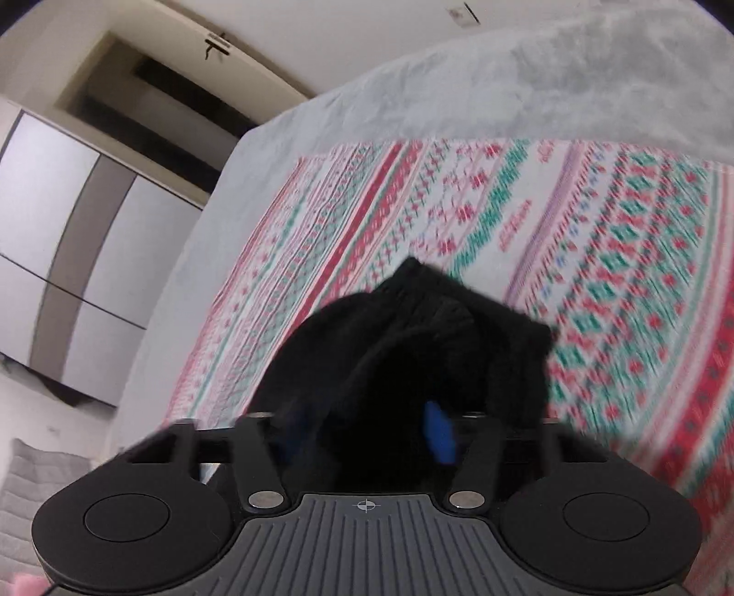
Depth to pixel <226, 375>, please. Answer in a sentence.
That's 37.4 cm.
What's the depth of the pants seen at <412, 348> in this frame? Tell me briefly.
12.9 cm from the camera.
distance from camera to the grey bedspread seen at <551, 82>? Answer in a sentence.
That's 17.8 cm.
